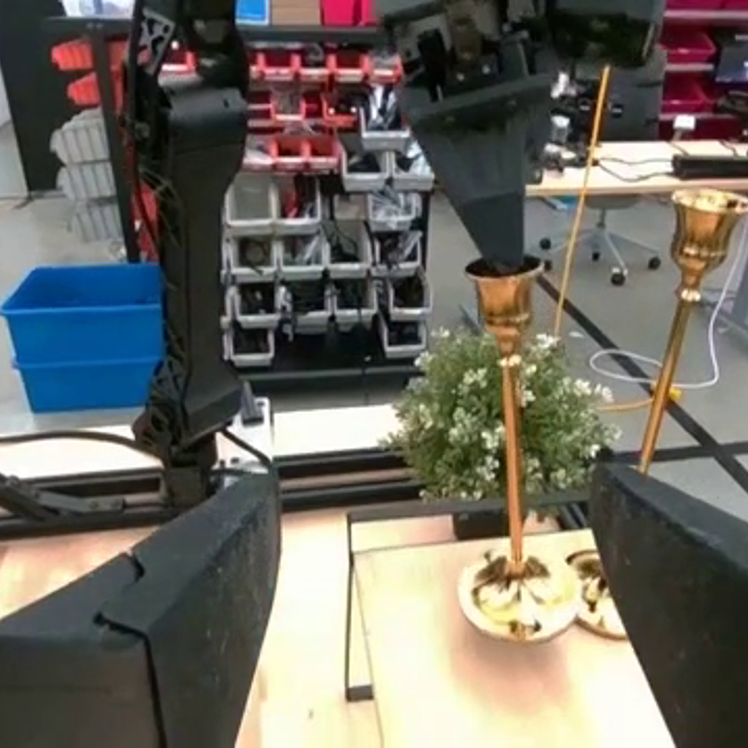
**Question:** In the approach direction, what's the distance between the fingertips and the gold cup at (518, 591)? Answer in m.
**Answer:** 0.230 metres

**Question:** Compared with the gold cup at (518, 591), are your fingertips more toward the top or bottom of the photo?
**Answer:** top

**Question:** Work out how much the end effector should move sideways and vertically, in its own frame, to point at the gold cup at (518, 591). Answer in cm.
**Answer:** right: 7.6 centimetres, then down: 20.1 centimetres

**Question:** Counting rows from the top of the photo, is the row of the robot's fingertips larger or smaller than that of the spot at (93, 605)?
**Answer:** smaller

